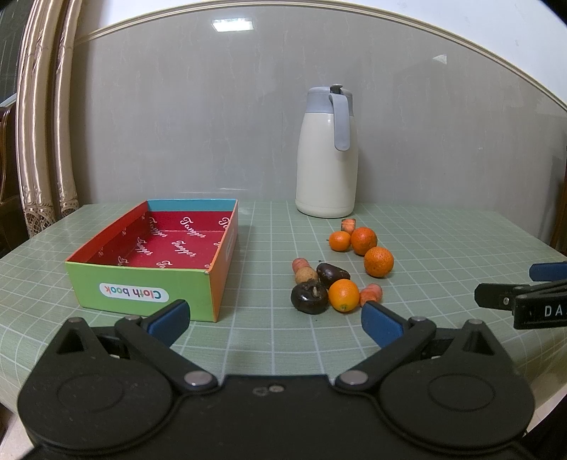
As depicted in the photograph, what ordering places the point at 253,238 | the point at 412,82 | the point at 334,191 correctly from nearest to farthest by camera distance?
the point at 253,238
the point at 334,191
the point at 412,82

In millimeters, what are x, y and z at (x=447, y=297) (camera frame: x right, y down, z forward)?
(208, 70, 271)

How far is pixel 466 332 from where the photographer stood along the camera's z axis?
0.075 m

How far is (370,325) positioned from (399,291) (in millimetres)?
193

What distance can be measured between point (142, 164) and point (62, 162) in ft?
0.830

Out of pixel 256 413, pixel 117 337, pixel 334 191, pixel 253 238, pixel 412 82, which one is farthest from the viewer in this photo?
pixel 412 82

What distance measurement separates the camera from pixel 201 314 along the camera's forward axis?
234mm

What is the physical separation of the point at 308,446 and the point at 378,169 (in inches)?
27.12

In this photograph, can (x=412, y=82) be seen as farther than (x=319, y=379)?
Yes

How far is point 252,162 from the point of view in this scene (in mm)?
636

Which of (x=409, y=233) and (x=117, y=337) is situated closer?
(x=117, y=337)

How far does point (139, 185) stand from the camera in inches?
25.68

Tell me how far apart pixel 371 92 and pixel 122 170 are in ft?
2.291

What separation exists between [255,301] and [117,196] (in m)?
0.618

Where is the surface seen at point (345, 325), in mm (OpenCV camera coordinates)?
(65, 81, 239)

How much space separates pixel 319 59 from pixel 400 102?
23.6 centimetres

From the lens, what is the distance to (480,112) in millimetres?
556

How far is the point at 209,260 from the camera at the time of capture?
35.0cm

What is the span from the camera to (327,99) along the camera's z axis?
17.38 inches

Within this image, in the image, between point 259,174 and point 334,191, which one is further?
point 259,174

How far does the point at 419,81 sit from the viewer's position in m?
0.541

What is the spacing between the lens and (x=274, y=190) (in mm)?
662

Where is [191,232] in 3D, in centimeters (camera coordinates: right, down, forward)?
(-14.7, -1.3, 43.4)
